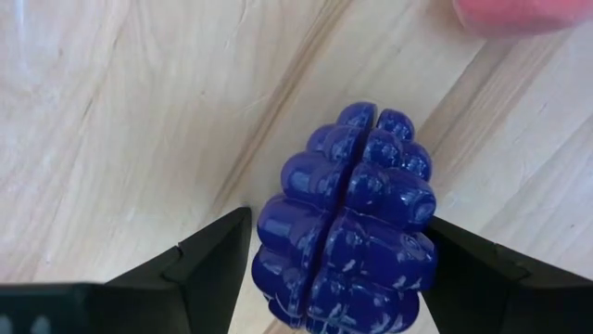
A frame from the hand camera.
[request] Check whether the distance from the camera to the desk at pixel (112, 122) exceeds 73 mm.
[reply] Yes
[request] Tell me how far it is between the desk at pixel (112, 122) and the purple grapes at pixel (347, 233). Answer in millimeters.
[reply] About 82 mm
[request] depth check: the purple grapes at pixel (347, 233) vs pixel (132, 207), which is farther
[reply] Pixel (132, 207)
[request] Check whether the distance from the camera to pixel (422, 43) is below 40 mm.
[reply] No
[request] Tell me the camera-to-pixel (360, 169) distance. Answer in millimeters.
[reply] About 74 mm
